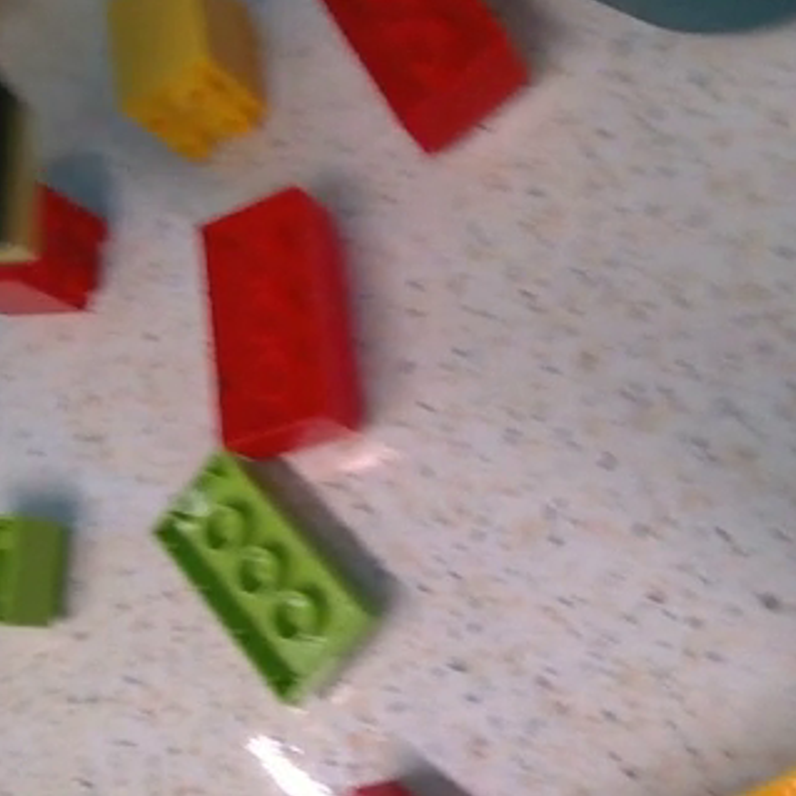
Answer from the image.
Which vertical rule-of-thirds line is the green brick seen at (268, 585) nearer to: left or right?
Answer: Left.
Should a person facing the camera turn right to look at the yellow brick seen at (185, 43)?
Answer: Yes.
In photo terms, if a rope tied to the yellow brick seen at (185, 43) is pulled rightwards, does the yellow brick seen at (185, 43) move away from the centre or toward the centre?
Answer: Toward the centre.
